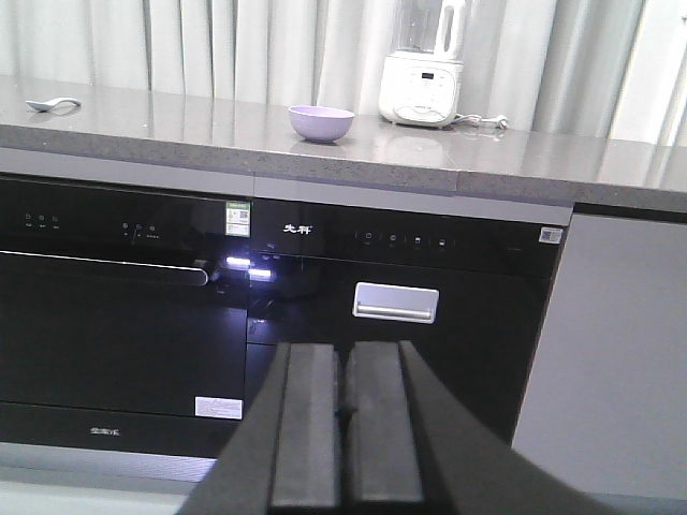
### the depth at point x=305, y=456?
Looks like 7.8 centimetres.

### Point x=22, y=410 closer than 67 centimetres to the lens?
No.

### Tell me the distance between the camera and point x=125, y=50.
Estimated at 151.4 centimetres.

### What's the depth of point x=50, y=55 in this frame?
It's roughly 152.0 centimetres from the lens.

### what is distance between point x=351, y=297 and point x=125, y=50
The distance is about 101.7 centimetres.

### For point x=164, y=276 and point x=477, y=438, which is farther from the camera?
Point x=164, y=276 is more distant.

### how far away is point x=351, y=297 from the camera in this shot
Roughly 105.6 centimetres.

